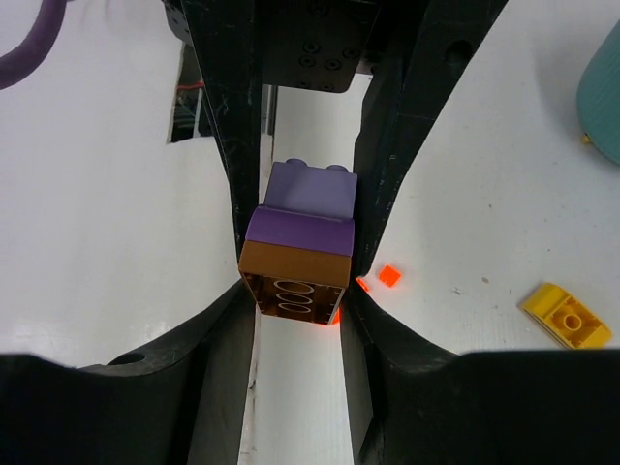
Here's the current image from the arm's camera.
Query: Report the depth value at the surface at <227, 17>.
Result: 9.5 centimetres
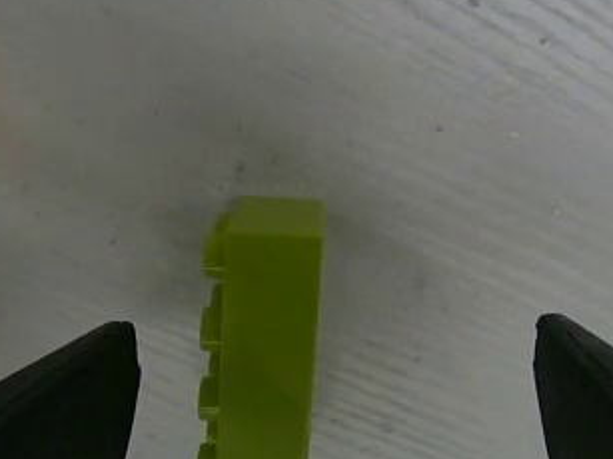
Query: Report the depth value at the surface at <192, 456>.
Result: 20.1 centimetres
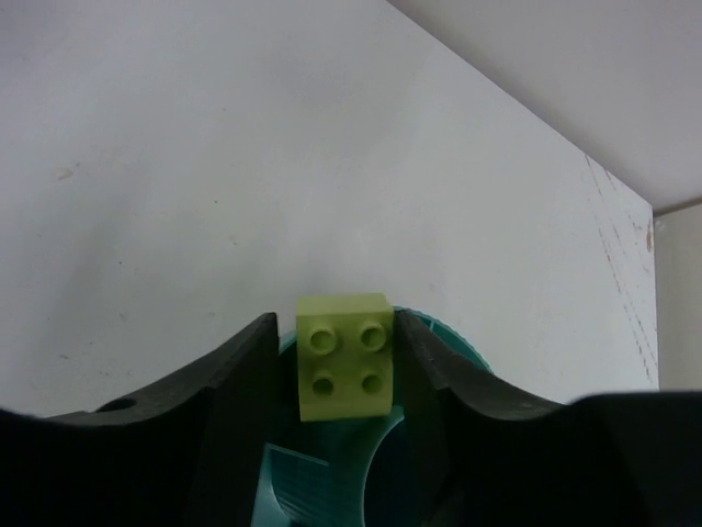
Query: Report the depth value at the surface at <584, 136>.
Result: 47.6 centimetres
